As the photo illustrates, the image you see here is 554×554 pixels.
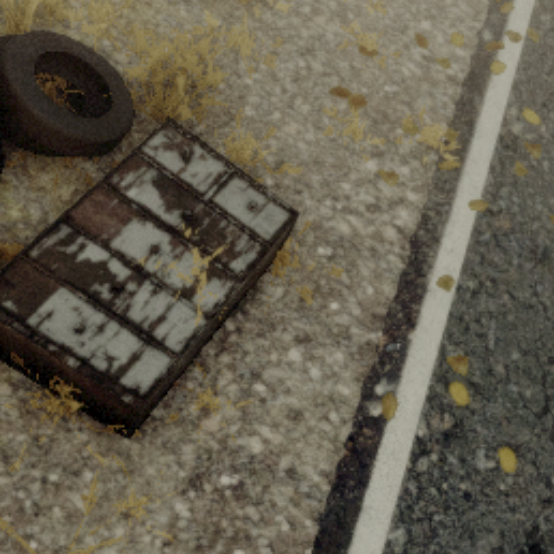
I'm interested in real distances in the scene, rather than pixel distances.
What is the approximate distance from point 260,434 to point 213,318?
70 cm

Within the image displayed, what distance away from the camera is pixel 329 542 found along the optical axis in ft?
10.9

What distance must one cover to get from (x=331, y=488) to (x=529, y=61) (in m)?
3.76

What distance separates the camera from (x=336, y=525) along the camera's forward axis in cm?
337

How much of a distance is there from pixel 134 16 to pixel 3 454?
2708mm

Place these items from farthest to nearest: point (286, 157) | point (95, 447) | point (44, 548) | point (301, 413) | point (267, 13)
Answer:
point (267, 13), point (286, 157), point (301, 413), point (95, 447), point (44, 548)

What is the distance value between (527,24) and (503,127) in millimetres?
1188

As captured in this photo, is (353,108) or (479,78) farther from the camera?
(479,78)

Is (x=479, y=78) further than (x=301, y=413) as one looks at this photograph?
Yes

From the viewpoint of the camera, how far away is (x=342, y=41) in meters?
5.10

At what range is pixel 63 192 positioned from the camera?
4.00m

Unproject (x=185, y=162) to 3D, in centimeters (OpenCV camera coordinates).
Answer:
(-40, -53, 364)

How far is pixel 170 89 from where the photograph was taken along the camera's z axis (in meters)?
4.50

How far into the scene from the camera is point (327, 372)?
3841mm

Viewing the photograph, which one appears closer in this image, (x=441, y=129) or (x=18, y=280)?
(x=18, y=280)

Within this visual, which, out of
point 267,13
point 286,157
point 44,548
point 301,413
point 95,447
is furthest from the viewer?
point 267,13

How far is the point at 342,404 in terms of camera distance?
3.75 m

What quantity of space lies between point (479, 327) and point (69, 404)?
2.28 meters

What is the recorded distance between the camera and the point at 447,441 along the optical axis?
12.0ft

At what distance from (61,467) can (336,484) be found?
4.20ft

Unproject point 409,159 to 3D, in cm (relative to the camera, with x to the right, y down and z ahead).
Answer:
(91, -78, 473)

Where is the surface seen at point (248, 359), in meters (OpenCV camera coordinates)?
(-0.13, 0.46, 3.80)

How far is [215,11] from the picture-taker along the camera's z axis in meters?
4.88
